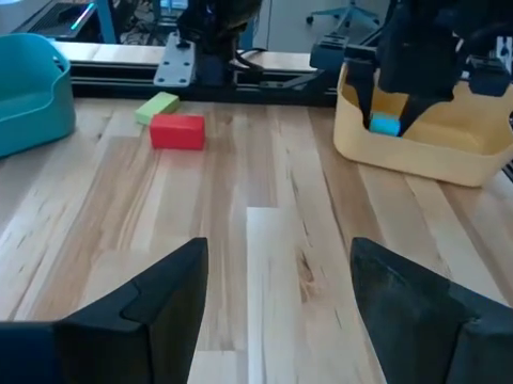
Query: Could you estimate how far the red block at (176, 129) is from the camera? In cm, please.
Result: 39.7
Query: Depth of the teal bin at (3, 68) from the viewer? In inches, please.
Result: 17.0
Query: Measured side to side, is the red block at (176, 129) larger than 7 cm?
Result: No.
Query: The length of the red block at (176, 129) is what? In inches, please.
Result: 2.4
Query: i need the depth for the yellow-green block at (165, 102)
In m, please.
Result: 0.459
